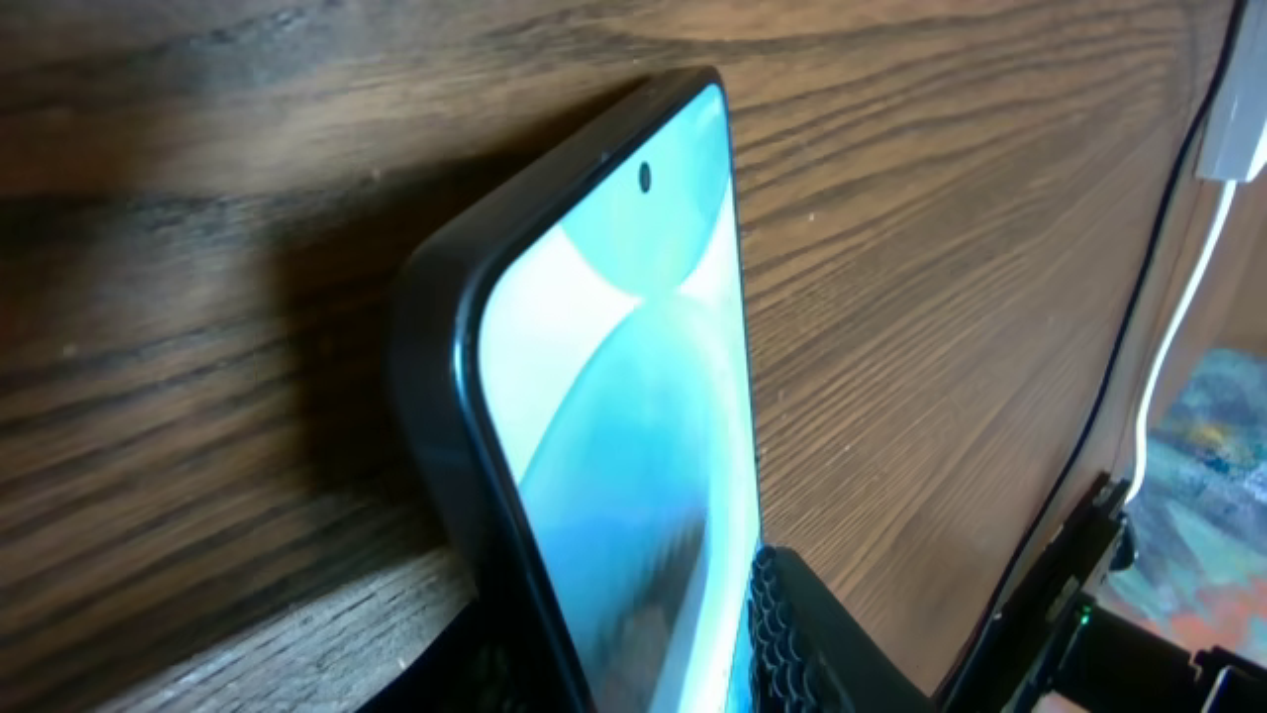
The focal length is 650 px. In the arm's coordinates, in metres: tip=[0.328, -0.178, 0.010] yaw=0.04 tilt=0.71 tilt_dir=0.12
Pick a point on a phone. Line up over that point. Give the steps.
Phone: at (569, 349)
Spot straight below the gripper: (628, 585)
Error right in the picture: about -0.012 m
Error up in the picture: about 0.043 m
Picture right, in the arm's axes = (cos(yaw), sin(yaw)) = (cos(0.04), sin(0.04)) = (0.999, 0.040)
Picture up, in the arm's axes = (-sin(yaw), cos(yaw)) = (-0.040, 0.999)
Move = error right * picture right + error up * picture up = -0.012 * (0.999, 0.040) + 0.043 * (-0.040, 0.999) = (-0.014, 0.042) m
Target = tip + move = (0.328, -0.178) + (-0.014, 0.042) = (0.314, -0.136) m
Length of the move = sqrt((-0.014)^2 + 0.042^2) = 0.044 m
Already lined up (within 0.02 m)? 0.044 >= 0.02, so no
